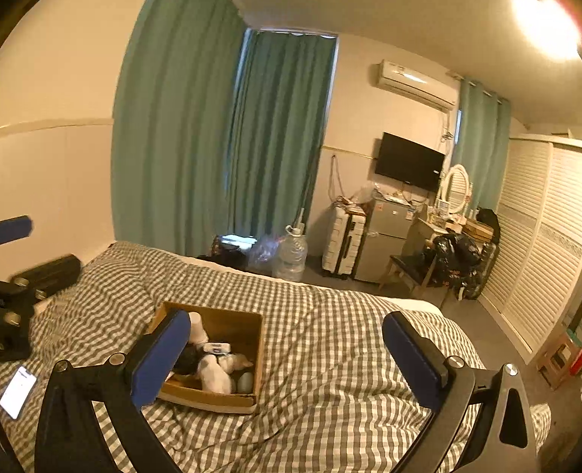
In this image, the depth of the box near (212, 400) is roughly 29 centimetres.
In this image, the depth of point (287, 227) is roughly 196 centimetres.
In this image, the depth of point (202, 176) is roughly 181 centimetres.
In this image, the depth of point (458, 245) is roughly 117 centimetres.
In this image, the depth of point (402, 225) is roughly 195 centimetres.
In this image, the depth of point (179, 251) is roughly 167 centimetres.
